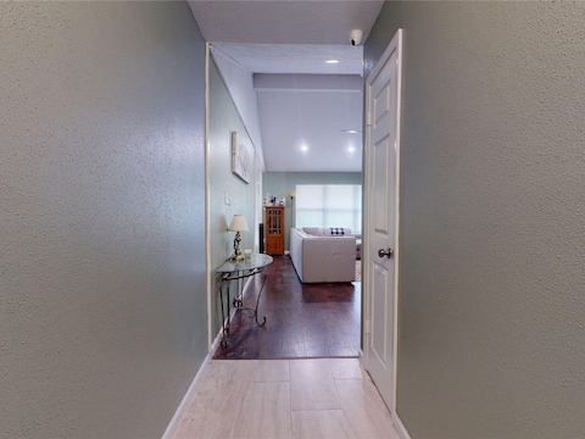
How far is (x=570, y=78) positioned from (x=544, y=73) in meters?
0.07

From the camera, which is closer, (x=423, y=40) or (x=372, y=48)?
(x=423, y=40)

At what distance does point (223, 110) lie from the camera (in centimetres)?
281

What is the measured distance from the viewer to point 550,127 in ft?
2.16

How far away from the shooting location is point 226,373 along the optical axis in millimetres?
2045

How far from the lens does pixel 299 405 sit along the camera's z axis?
173cm

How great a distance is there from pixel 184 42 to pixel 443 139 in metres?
1.54

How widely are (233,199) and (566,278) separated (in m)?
3.05

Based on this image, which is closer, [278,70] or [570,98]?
[570,98]

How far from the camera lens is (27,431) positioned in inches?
26.2

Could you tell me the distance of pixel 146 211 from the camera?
1.27 metres

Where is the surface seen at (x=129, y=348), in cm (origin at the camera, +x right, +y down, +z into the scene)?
(-62, 49, 111)

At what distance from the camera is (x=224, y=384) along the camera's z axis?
192 centimetres

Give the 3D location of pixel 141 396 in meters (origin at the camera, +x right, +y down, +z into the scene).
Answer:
(-0.62, 0.73, 1.20)

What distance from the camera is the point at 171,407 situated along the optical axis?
1.49 meters

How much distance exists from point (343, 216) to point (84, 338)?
8247 mm

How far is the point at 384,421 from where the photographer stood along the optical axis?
159 cm

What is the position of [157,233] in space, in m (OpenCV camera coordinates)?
(-0.64, 0.07, 1.38)

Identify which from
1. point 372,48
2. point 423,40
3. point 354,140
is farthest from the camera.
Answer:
point 354,140

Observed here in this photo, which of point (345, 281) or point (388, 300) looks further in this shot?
point (345, 281)

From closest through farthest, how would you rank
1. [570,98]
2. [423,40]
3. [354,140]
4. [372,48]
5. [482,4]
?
[570,98] → [482,4] → [423,40] → [372,48] → [354,140]

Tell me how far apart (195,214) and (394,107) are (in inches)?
54.0

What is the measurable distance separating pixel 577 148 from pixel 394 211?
0.99 metres
